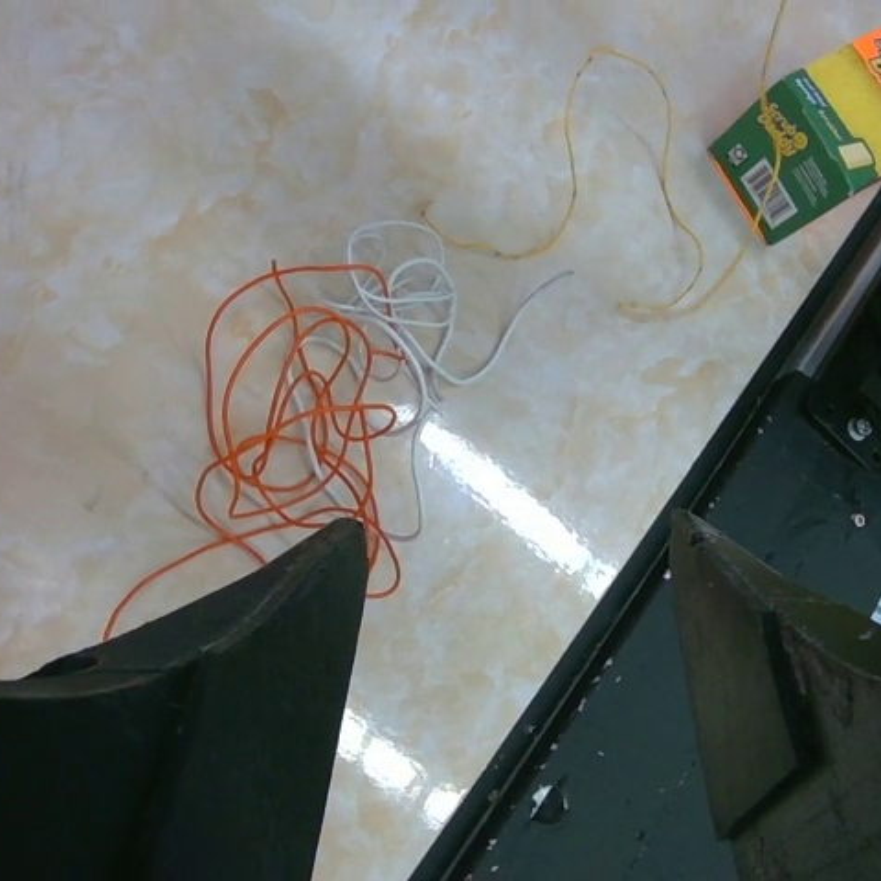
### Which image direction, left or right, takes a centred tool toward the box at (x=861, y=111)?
right

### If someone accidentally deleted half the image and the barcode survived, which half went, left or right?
left

